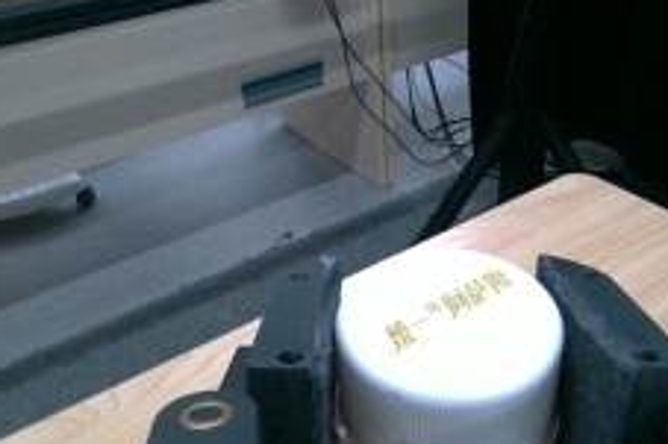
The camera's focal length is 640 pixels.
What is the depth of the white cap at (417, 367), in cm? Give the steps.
Actual span ≈ 2.7 cm
Opposite edges: (339, 367), (554, 367)
Span in the image = 554 - 339 = 215 px
Depth = focal length · actual span / span in the image = 640 · 2.7 / 215 = 8.0 cm
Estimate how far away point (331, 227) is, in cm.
165.5
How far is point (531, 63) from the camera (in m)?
1.381
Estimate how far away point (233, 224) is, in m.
1.685
